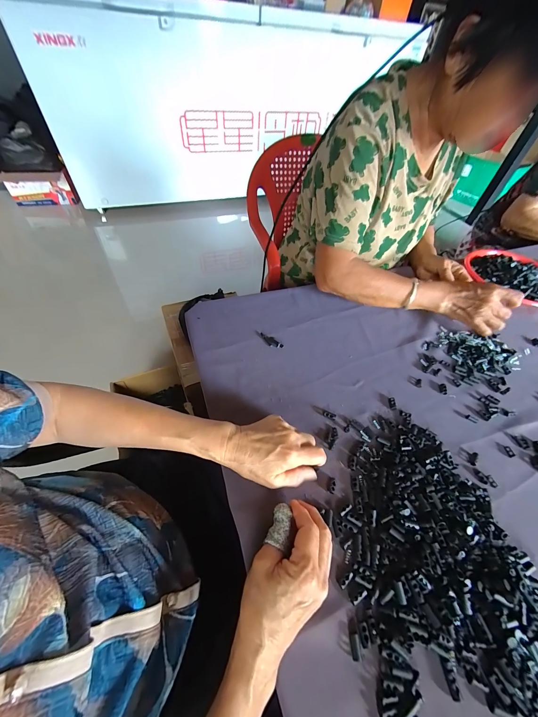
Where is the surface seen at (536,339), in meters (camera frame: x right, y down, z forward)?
(0.557, -0.040, 0.557)

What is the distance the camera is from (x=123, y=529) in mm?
277

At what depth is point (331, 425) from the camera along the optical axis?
0.395 m

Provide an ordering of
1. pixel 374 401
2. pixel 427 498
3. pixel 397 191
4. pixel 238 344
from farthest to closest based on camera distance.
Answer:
pixel 397 191 > pixel 238 344 > pixel 374 401 > pixel 427 498

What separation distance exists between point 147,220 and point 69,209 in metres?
0.627

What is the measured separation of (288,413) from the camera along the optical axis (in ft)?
1.330

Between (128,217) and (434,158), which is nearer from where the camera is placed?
(434,158)

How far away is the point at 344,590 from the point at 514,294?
54.1 cm

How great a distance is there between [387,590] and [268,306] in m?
0.460

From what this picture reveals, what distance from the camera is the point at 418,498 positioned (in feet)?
1.052

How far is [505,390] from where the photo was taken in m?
0.461

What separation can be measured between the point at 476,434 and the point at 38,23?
2.668 meters

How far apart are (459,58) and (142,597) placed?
77.9cm

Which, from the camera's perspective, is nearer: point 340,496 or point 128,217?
point 340,496

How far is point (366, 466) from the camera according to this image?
1.173 ft

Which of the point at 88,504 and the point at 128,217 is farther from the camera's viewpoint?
the point at 128,217

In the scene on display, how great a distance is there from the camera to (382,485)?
0.336 meters

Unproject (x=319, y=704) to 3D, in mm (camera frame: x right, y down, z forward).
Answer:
(44, 303, 234)

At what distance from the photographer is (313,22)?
5.366ft

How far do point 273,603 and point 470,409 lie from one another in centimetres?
40.8

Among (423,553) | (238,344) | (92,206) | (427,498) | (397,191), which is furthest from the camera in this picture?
(92,206)

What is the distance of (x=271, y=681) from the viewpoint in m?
0.220

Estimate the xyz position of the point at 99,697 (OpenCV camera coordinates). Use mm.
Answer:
(-132, 263, 208)
